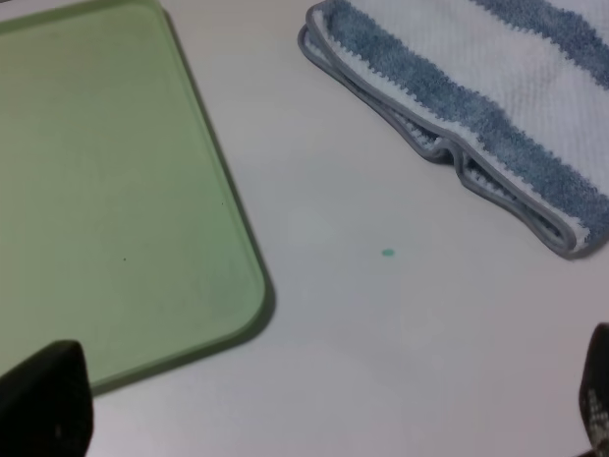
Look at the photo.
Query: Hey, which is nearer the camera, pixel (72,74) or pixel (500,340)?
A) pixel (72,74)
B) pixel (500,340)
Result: B)
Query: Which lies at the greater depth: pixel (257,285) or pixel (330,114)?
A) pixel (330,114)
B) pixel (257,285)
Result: A)
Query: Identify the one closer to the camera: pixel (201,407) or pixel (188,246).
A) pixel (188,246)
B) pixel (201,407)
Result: B)
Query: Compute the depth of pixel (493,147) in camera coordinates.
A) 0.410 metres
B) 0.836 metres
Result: A)
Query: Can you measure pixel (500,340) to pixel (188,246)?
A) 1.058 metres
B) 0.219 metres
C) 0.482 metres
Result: B)
